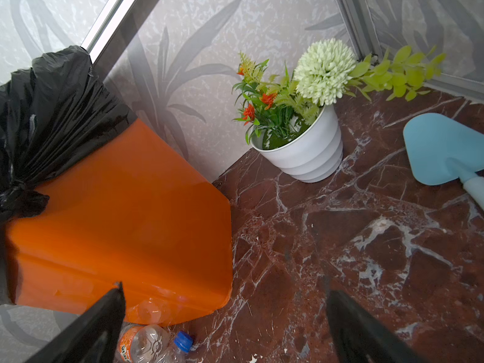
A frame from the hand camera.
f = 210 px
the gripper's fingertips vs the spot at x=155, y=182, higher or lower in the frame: lower
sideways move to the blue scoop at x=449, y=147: 27.1 cm right
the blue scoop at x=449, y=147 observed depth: 24.5 cm
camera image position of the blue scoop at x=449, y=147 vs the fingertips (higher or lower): higher
